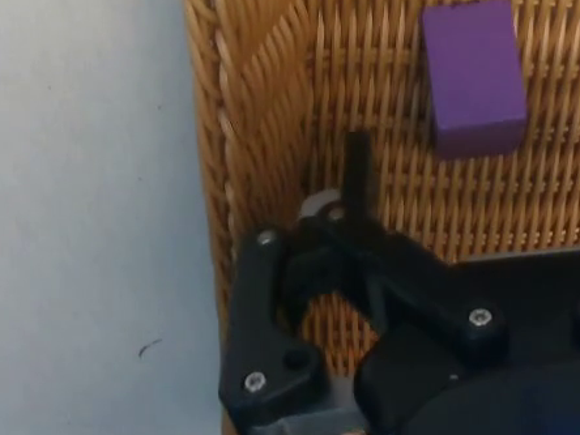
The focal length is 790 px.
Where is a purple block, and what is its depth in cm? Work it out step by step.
Pixel: (472, 76)
Edge pixels: (467, 2), (484, 156)
Size in the image = sqrt((484 - 467)^2 + (156 - 2)^2) = 155 px
Real size: about 5.2 cm
Depth = focal length * real size / size in the image = 790 * 5.2 / 155 = 26.5 cm
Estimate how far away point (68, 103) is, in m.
0.298
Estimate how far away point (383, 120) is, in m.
0.290
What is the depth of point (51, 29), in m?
0.281
